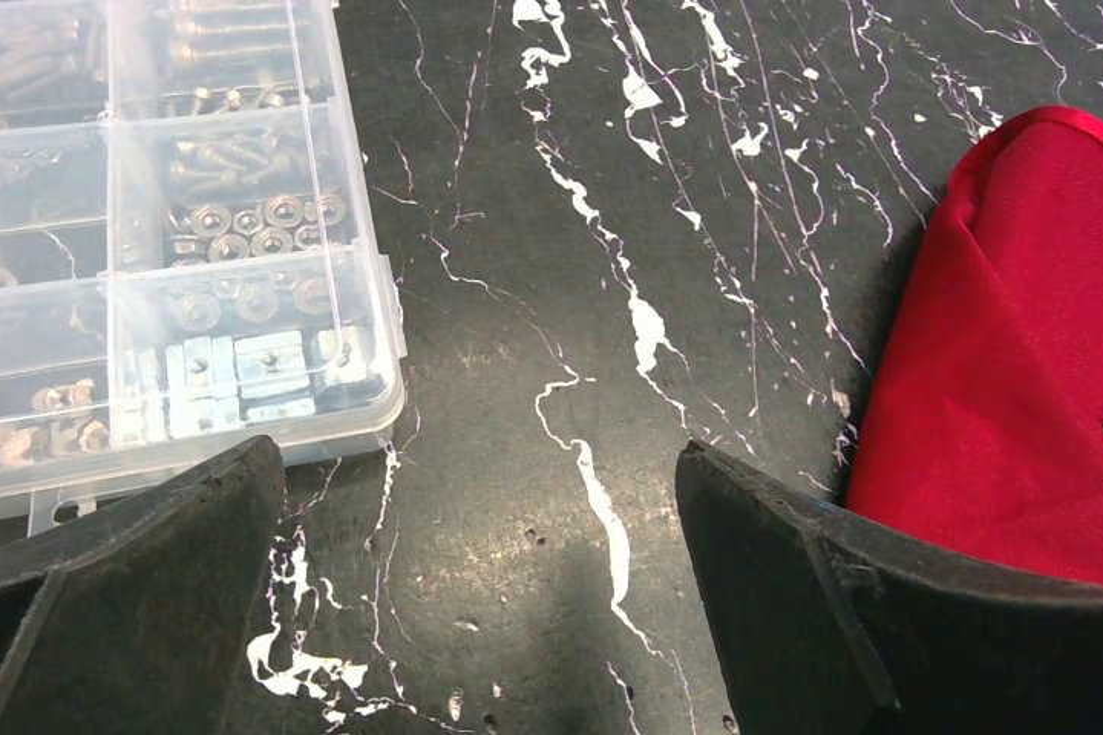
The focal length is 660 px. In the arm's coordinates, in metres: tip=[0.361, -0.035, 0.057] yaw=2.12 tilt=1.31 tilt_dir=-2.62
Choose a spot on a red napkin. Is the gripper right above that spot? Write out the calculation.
Red napkin: pixel (990, 473)
Going straight down, the gripper lands at: (462, 503)
Offset right in the image: about 0.144 m
Offset up in the image: about 0.004 m
Image right, in the arm's axes = (cos(yaw), sin(yaw)) = (cos(2.12), sin(2.12)) = (-0.522, 0.853)
Image up, in the arm's axes = (-sin(yaw), cos(yaw)) = (-0.853, -0.522)
Move = offset right * image right + offset up * image up = 0.144 * (-0.522, 0.853) + 0.004 * (-0.853, -0.522) = (-0.079, 0.121) m
Target = tip + move = (0.361, -0.035) + (-0.079, 0.121) = (0.282, 0.086) m
Distance to move = sqrt((-0.079)^2 + 0.121^2) = 0.145 m
Lined up (within 0.02 m)? 0.145 >= 0.02, so no
